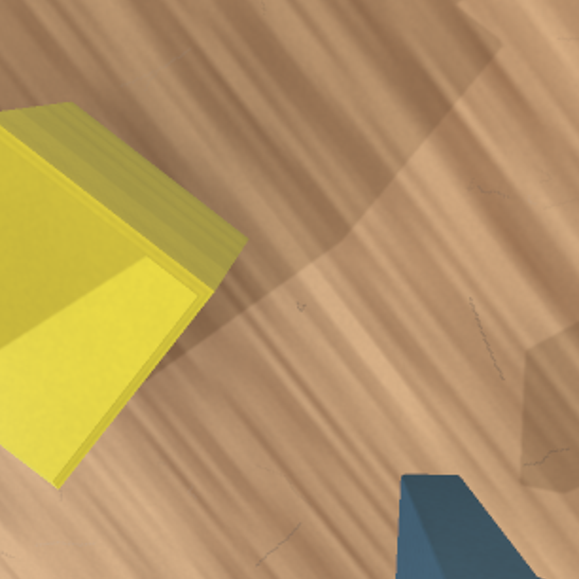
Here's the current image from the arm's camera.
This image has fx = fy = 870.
Say how far the cube near <46, 282> is from the spot at <97, 394>.
Answer:
13 mm.
Determine whether the spot at <97, 394> is located at a distance greater than 200 mm from the camera. (yes/no)
Answer:
No.
What's the distance from my viewpoint to the spot at <464, 335>?
Answer:
119 mm.
Which object, the cube near <46, 282> or the spot at <349, 142>, has more distance to the camera?
Answer:
The spot at <349, 142>.
From where this photo was taken, how far away is the spot at <511, 439>?
Answer:
122 mm.
